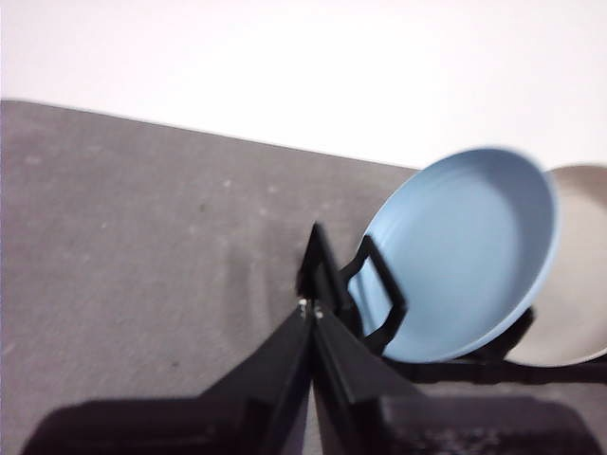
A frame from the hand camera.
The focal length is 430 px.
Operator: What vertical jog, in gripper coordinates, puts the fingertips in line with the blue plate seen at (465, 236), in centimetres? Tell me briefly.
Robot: Go 7 cm down.
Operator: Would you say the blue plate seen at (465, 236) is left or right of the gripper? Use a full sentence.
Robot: In this image, the blue plate seen at (465, 236) sits on the gripper's right.
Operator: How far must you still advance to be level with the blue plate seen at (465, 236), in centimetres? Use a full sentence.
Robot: The axial distance from the jaws to the blue plate seen at (465, 236) is 24 cm.
